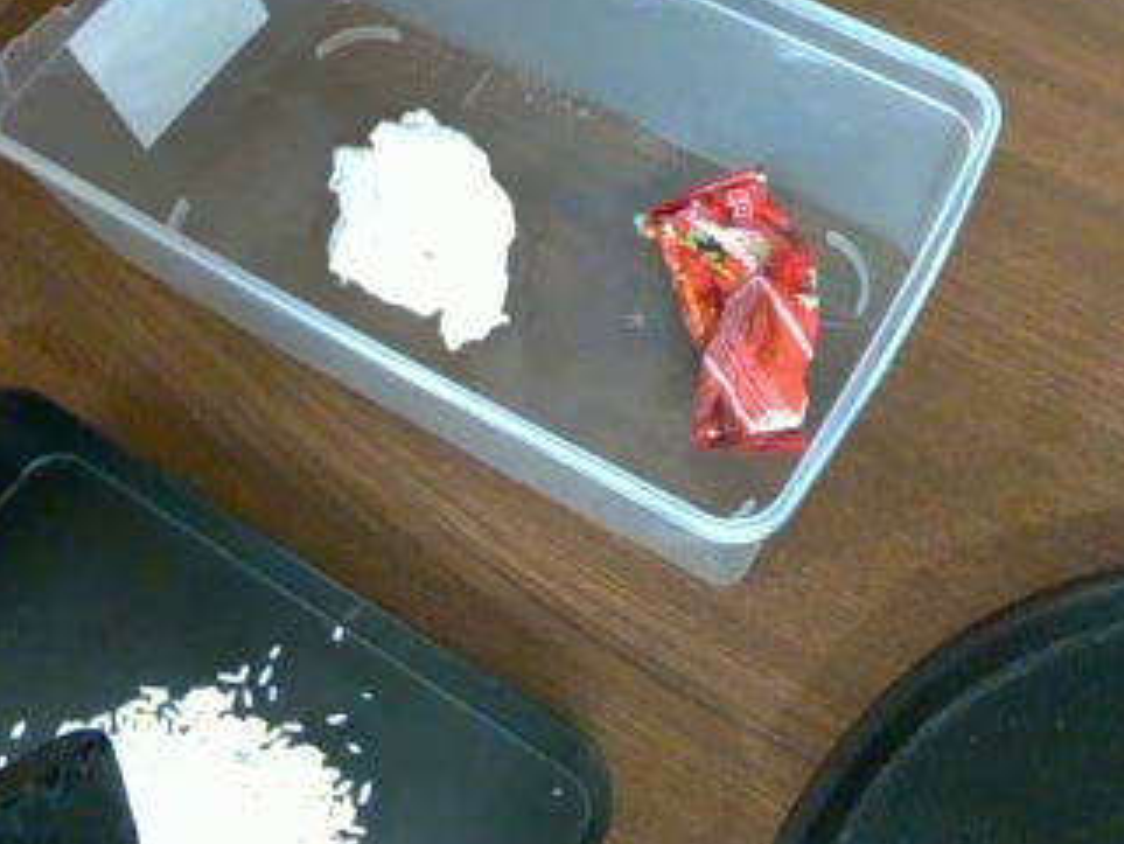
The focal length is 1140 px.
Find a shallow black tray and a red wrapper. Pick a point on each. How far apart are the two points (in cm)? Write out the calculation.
Shallow black tray: pixel (33, 586), depth ≈ 40.0 cm
Red wrapper: pixel (733, 246), depth ≈ 42.8 cm
Offset in the image plane ≈ 27.8 cm
Depth offset = 42.8 − 40.0 = 2.8 cm
Straight-line distance = √(offset in the image plane² + depth offset²) = √(27.8² + 2.8²) = 27.9 cm
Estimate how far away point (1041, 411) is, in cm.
43.8
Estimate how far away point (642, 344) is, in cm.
44.4
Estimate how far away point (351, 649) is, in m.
0.39
